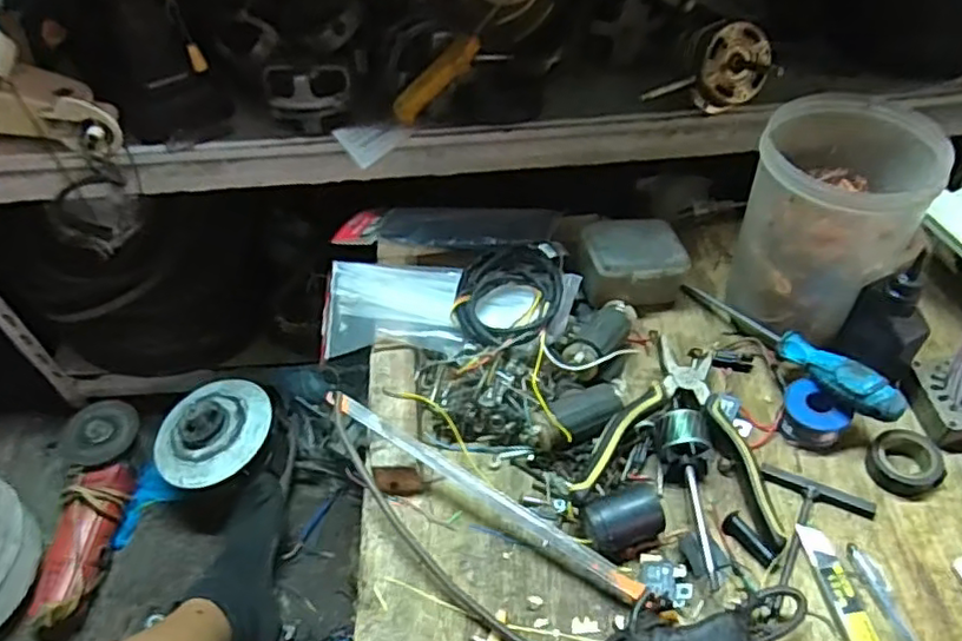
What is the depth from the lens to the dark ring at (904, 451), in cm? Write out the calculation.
Edges: (865, 464), (945, 464)
Real size parallel to the image plane ~ 6.4 cm
Apparent size = 945 - 865 = 80 px
Focal length ~ 720 px
Depth = focal length * real size / apparent size = 720 * 6.4 / 80 = 57.6 cm
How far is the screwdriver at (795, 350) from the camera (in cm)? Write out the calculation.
Edges: (682, 288), (907, 411)
Real size parallel to the image plane ~ 22.6 cm
Apparent size = sqrt((907 - 682)**2 + (411 - 288)**2) = 256 px
Depth = focal length * real size / apparent size = 720 * 22.6 / 256 = 63.6 cm
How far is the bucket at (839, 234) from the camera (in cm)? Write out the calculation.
Edges: (875, 98), (794, 331)
Real size parallel to the image plane ~ 21.4 cm
Apparent size = sqrt((875 - 794)**2 + (331 - 98)**2) = 247 px
Depth = focal length * real size / apparent size = 720 * 21.4 / 247 = 62.4 cm
